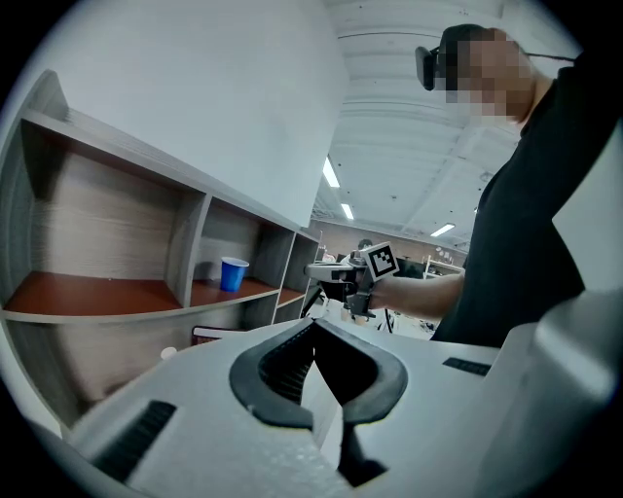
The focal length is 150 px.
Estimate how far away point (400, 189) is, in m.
2.662
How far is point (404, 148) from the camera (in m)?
1.595
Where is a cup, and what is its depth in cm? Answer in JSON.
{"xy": [234, 272], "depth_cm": 33.6}
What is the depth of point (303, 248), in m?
0.743
